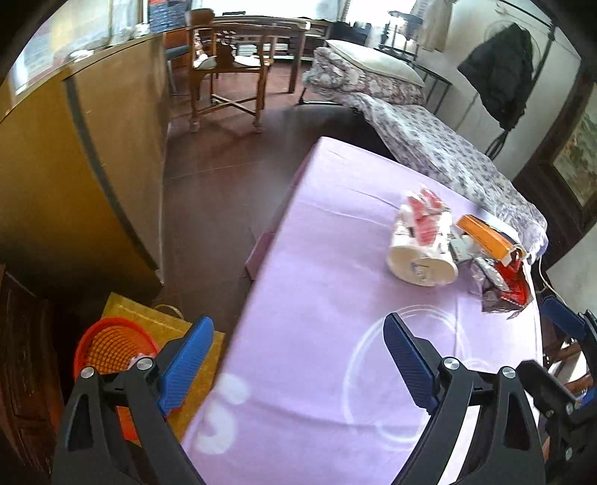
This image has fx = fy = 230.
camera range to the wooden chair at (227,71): 88.0 cm.
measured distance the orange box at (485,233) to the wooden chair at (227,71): 129.8 cm.
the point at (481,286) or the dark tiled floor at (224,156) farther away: The dark tiled floor at (224,156).
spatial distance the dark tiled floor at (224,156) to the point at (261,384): 116.0 cm.
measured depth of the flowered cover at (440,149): 78.6 cm.
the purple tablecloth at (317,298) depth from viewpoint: 20.5 cm.
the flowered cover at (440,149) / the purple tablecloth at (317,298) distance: 96.8 cm.
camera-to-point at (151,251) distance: 57.0 cm.
